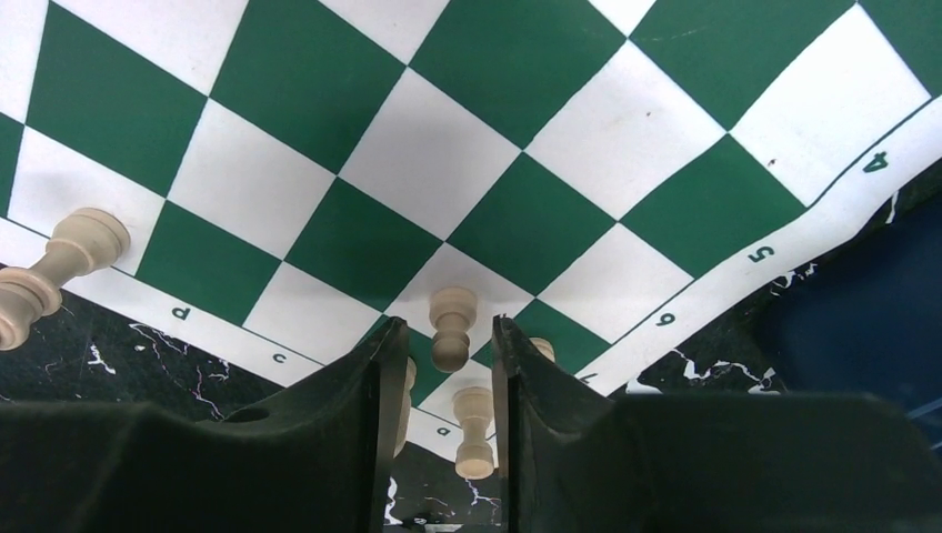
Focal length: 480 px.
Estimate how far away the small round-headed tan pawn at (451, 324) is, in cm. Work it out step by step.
True size: about 2.8 cm
Edge pixels: (448, 372), (454, 287)
Size in pixels = sqrt((454 - 448)^2 + (372 - 287)^2) = 85 px
Distance from the camera = focal length * true size / size in pixels = 480 * 2.8 / 85 = 15.8 cm
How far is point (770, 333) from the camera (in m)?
0.164
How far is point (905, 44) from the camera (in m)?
0.114
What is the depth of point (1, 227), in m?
0.147
